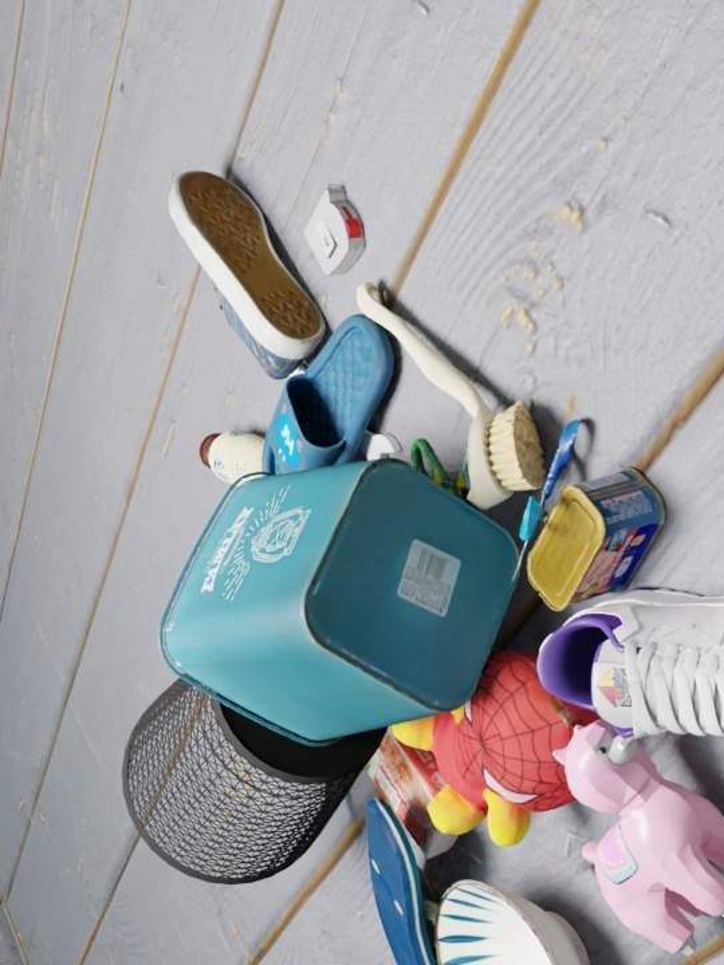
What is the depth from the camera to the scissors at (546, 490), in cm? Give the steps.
Edge pixels: (581, 420), (520, 552)
Physical size parallel to the image plane ~ 10.5 cm
Size in pixels = sqrt((581 - 520)**2 + (552 - 420)**2) = 145 px
Focal length ~ 1230 px
Distance = focal length * physical size / size in pixels = 1230 * 10.5 / 145 = 89.1 cm
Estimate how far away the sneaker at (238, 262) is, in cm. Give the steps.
Edge pixels: (184, 172), (301, 365)
Physical size parallel to the image plane ~ 21.6 cm
Size in pixels = sqrt((301 - 184)**2 + (365 - 172)**2) = 226 px
Distance = focal length * physical size / size in pixels = 1230 * 21.6 / 226 = 117.6 cm
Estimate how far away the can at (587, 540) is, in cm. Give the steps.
Edge pixels: (637, 468), (554, 611)
Physical size parallel to the image plane ~ 11.5 cm
Size in pixels = sqrt((637 - 554)**2 + (611 - 468)**2) = 165 px
Distance = focal length * physical size / size in pixels = 1230 * 11.5 / 165 = 85.7 cm
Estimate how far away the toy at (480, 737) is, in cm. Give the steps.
Edge pixels: (431, 825), (592, 712)
Physical size parallel to the image plane ~ 15.3 cm
Size in pixels = sqrt((592 - 431)**2 + (825 - 712)**2) = 197 px
Distance = focal length * physical size / size in pixels = 1230 * 15.3 / 197 = 95.5 cm
